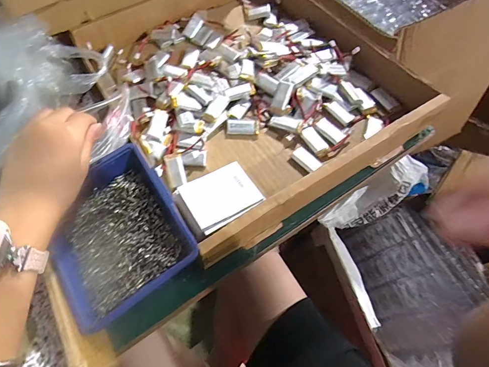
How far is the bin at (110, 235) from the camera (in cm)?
31.7
